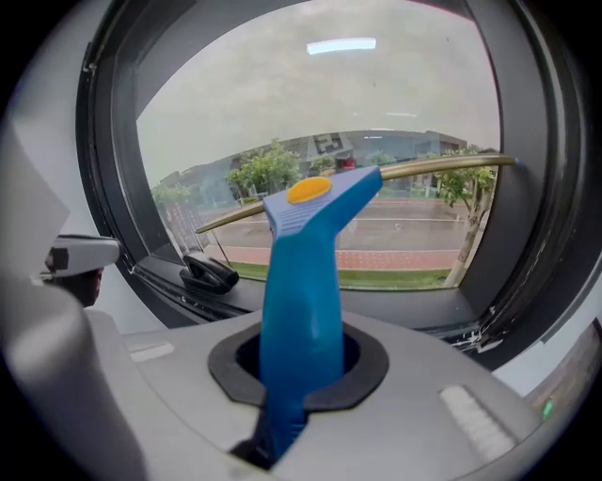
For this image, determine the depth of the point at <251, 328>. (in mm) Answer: I'd say 66 mm.
